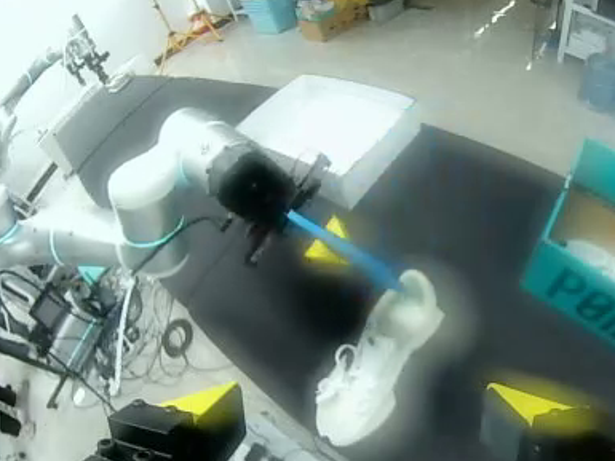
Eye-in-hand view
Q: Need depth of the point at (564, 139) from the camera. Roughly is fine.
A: 156cm.
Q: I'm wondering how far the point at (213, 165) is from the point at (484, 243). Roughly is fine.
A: 49cm.
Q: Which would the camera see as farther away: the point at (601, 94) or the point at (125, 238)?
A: The point at (601, 94).
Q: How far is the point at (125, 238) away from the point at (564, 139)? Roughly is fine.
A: 218cm.
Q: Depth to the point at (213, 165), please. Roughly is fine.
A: 36cm.
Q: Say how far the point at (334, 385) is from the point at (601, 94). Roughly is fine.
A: 244cm.
